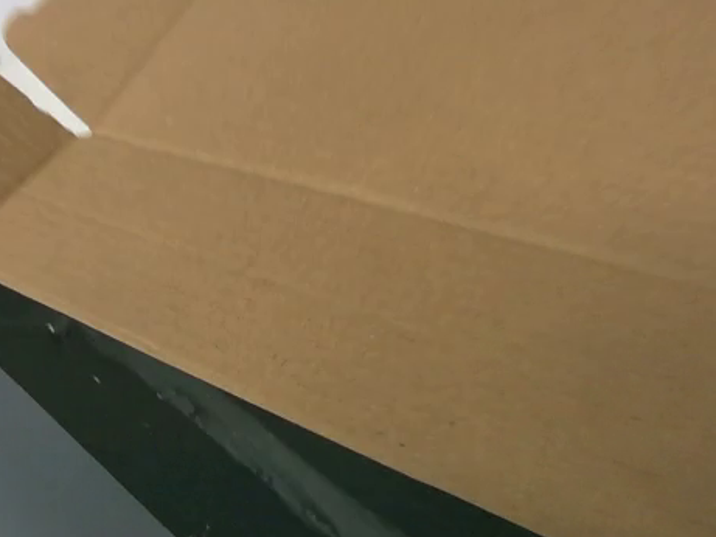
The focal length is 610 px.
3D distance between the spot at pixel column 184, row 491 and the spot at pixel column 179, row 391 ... 5.7 centimetres
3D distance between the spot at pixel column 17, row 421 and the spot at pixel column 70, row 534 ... 8.3 centimetres
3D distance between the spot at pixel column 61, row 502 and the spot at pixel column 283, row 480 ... 18.9 centimetres
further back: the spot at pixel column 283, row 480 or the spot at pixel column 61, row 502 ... the spot at pixel column 61, row 502
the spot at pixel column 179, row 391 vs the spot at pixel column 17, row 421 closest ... the spot at pixel column 179, row 391
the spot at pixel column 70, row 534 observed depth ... 37.0 centimetres
